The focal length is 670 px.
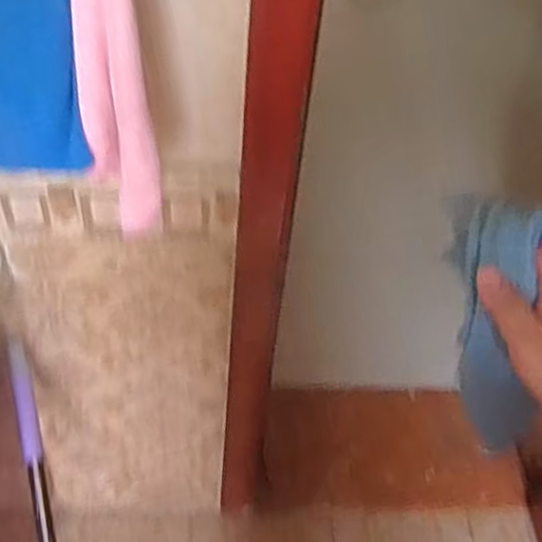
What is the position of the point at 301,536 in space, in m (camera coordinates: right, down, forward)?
(0.062, 0.565, 1.483)

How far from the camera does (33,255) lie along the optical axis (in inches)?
36.12

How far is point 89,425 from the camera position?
1250 mm

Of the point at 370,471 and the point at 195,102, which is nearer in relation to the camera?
the point at 195,102

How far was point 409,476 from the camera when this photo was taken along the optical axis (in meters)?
1.623

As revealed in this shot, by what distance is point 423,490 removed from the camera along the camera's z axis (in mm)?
1604

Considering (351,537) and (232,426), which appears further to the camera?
(351,537)

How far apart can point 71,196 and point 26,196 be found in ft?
0.194

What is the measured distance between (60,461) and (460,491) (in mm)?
905

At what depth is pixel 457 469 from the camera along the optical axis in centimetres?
164.4

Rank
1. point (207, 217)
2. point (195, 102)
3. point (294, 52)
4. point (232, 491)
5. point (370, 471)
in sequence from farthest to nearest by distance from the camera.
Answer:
point (370, 471) > point (232, 491) > point (207, 217) > point (195, 102) > point (294, 52)

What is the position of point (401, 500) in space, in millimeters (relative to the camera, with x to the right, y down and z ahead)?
(295, 518, 1580)

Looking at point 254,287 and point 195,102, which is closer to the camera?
point 195,102

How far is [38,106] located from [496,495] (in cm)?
141.2

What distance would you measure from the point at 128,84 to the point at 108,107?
52 mm

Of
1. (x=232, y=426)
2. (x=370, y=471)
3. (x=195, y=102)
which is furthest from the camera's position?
(x=370, y=471)

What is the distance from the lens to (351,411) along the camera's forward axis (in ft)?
5.585

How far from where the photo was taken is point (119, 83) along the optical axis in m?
0.546

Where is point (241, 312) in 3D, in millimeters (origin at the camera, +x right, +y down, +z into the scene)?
(-44, 59, 985)

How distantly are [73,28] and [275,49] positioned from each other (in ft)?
0.676

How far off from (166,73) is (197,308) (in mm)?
396

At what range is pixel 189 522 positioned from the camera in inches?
60.44

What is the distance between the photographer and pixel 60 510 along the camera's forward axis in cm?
146.4
